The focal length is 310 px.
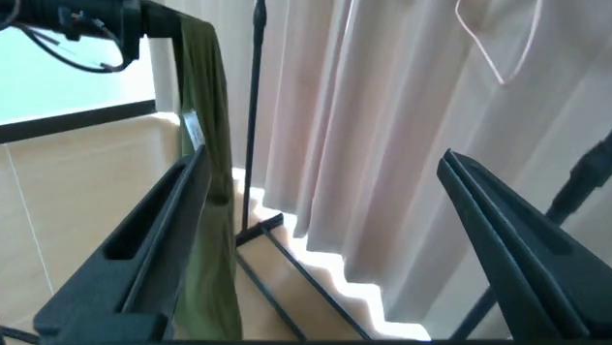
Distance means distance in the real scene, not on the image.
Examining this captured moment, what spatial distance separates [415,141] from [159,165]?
3.822 feet

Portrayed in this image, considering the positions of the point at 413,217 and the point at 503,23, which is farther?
the point at 413,217

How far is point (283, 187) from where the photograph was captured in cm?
110.8

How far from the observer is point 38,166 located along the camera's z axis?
1.372 meters

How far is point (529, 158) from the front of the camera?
58.8cm

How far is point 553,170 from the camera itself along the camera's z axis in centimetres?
57.1

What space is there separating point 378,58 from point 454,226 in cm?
42.9

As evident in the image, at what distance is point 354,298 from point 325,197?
33.5cm

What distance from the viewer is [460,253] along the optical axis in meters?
0.769

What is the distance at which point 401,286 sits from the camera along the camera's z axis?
3.053 feet

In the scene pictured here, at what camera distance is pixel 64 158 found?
1420 mm

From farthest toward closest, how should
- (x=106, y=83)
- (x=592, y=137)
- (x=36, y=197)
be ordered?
(x=106, y=83) > (x=36, y=197) > (x=592, y=137)

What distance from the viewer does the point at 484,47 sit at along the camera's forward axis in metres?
0.562

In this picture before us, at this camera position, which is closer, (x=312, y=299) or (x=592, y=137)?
(x=592, y=137)

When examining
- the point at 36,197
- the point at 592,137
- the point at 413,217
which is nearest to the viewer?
the point at 592,137

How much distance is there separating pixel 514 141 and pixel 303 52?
0.519m

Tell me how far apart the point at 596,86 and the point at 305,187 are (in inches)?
29.01

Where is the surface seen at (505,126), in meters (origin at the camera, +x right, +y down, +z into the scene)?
(0.376, -0.086, 0.591)

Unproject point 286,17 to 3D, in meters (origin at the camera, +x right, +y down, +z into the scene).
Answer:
(-0.051, -0.393, 0.803)

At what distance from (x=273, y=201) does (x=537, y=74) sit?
0.862 metres

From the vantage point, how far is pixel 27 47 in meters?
1.436

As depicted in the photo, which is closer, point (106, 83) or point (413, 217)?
point (413, 217)

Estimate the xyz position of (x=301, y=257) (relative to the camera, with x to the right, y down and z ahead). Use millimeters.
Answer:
(-15, 296, 1099)
